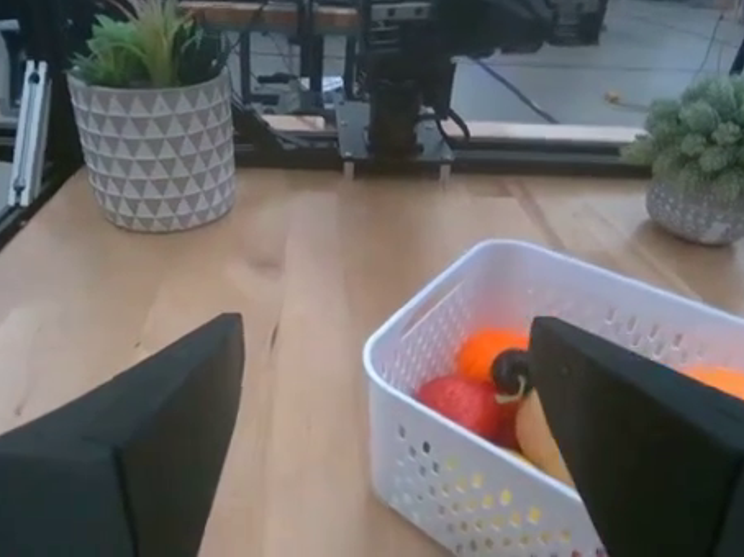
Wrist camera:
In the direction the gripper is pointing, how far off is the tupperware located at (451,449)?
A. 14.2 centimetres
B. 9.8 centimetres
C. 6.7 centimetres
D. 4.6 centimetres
C
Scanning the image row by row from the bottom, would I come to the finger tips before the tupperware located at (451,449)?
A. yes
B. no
B
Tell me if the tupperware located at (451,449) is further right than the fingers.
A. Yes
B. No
A
